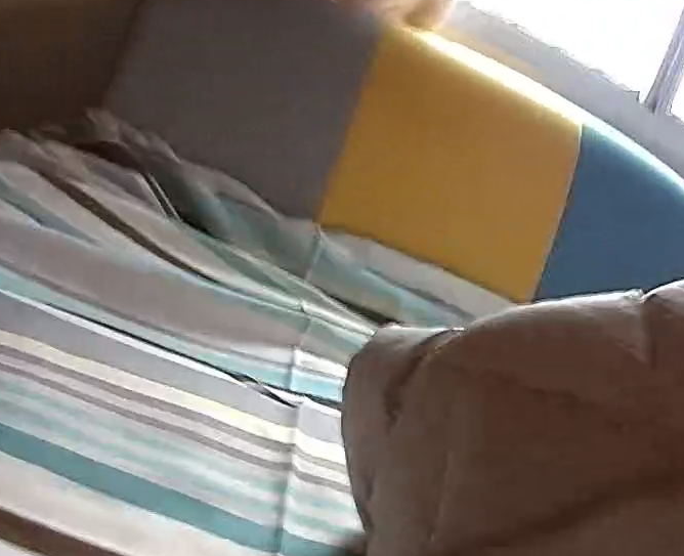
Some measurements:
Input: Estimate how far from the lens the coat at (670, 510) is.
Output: roughly 5.8 inches
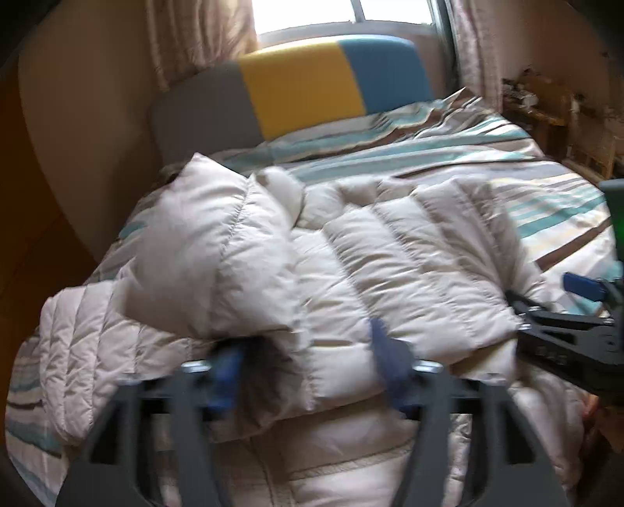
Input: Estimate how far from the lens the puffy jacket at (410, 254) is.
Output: roughly 6.3 inches
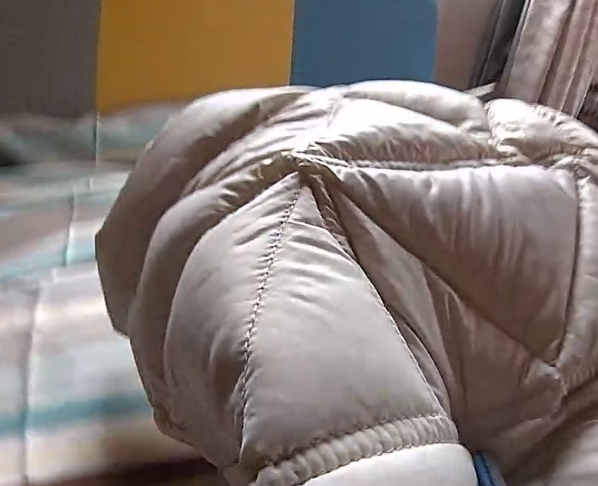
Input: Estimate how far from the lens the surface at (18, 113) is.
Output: roughly 29.3 inches
